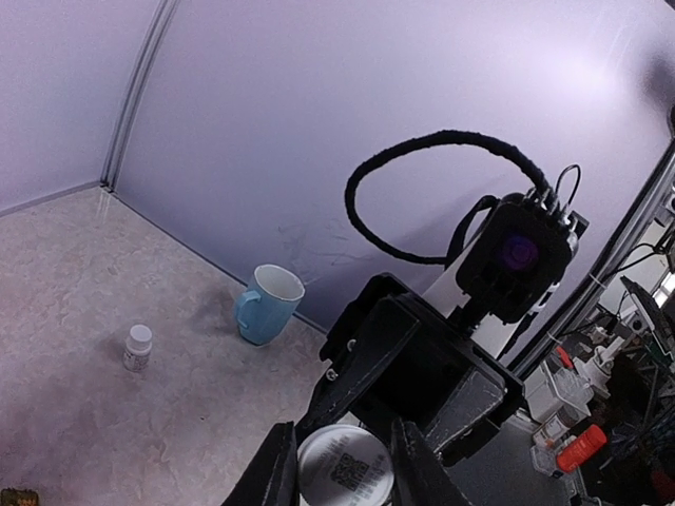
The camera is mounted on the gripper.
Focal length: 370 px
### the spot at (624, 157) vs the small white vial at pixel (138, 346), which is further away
The spot at (624, 157).

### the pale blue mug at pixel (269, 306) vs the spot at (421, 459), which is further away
The pale blue mug at pixel (269, 306).

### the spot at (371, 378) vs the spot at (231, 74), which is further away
The spot at (231, 74).

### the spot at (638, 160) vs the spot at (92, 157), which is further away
The spot at (92, 157).

